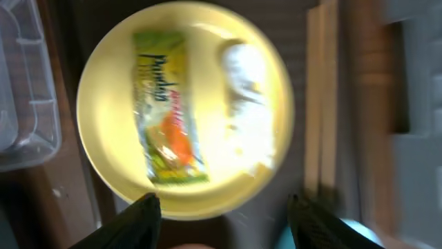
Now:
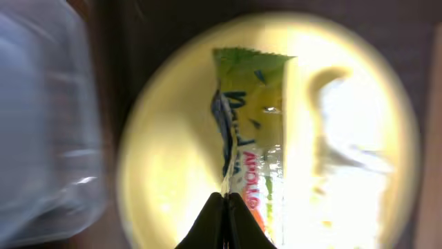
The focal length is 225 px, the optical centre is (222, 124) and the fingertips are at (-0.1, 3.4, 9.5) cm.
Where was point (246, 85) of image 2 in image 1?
[165, 51]
